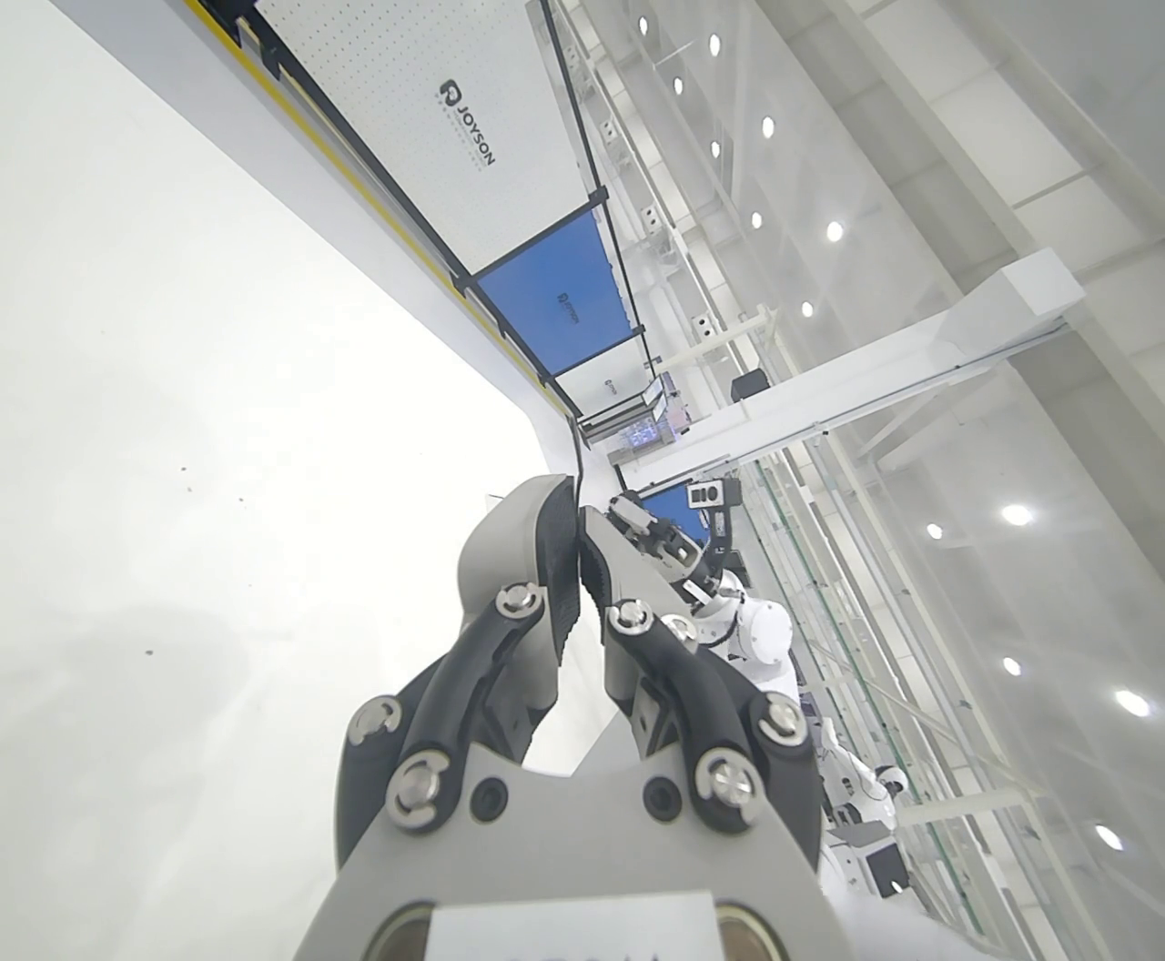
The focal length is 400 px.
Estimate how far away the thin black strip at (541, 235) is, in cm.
223.9
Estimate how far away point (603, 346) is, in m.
3.197
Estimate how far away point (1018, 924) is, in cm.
380.2
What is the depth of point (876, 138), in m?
3.630
